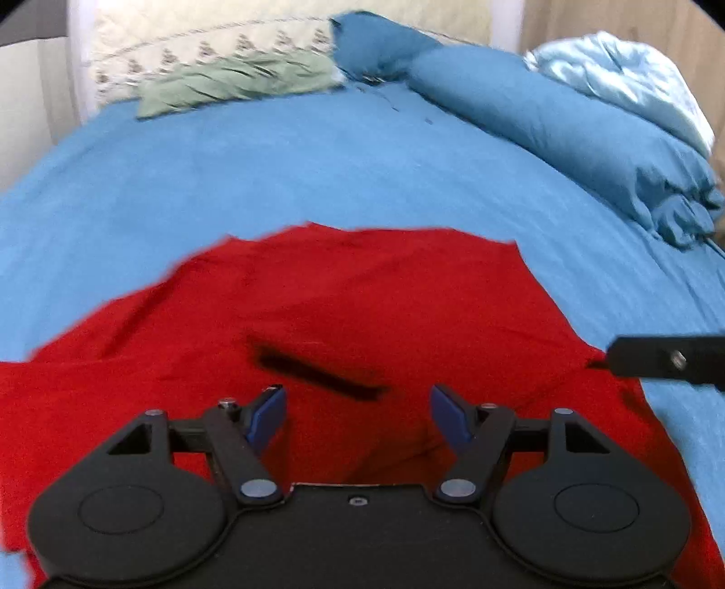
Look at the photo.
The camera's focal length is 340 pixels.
**Question:** Between the green pillow and the point at (541, 201), what's closest to the camera?
**Answer:** the point at (541, 201)

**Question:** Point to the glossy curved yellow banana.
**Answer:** not visible

**Question:** Is there a blue bed sheet in view? Reply YES or NO.
**Answer:** YES

